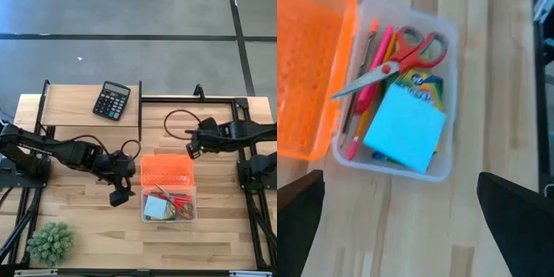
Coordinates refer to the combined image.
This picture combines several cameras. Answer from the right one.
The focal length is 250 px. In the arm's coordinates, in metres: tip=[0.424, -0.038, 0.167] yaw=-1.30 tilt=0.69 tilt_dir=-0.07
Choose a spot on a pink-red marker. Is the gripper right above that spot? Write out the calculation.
Pink-red marker: pixel (365, 101)
Spot straight below the gripper: (350, 203)
Gap right in the image ≈ 0.011 m
Gap up in the image ≈ 0.118 m
Image right, in the arm's axes = (cos(yaw), sin(yaw)) = (cos(-1.30), sin(-1.30)) = (0.267, -0.964)
Image up, in the arm's axes = (-sin(yaw), cos(yaw)) = (0.964, 0.267)
Move = gap right × image right + gap up × image up = 0.011 × (0.267, -0.964) + 0.118 × (0.964, 0.267) = (0.117, 0.021) m
Goal = tip + move = (0.424, -0.038) + (0.117, 0.021) = (0.541, -0.017) m
Distance to move = √(0.117² + 0.021²) = 0.119 m
Lined up (within 0.02 m)? 0.119 ≥ 0.02, so no
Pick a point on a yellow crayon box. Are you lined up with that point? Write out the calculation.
Yellow crayon box: pixel (427, 83)
Spot straight below the gripper: (350, 203)
Gap right in the image ≈ 0.086 m
Gap up in the image ≈ 0.146 m
Image right, in the arm's axes = (cos(yaw), sin(yaw)) = (cos(-1.30), sin(-1.30)) = (0.267, -0.964)
Image up, in the arm's axes = (-sin(yaw), cos(yaw)) = (0.964, 0.267)
Move = gap right × image right + gap up × image up = 0.086 × (0.267, -0.964) + 0.146 × (0.964, 0.267) = (0.164, -0.044) m
Goal = tip + move = (0.424, -0.038) + (0.164, -0.044) = (0.588, -0.082) m
Distance to move = √(0.164² + (-0.044)²) = 0.170 m
Lined up (within 0.02 m)? 0.170 ≥ 0.02, so no
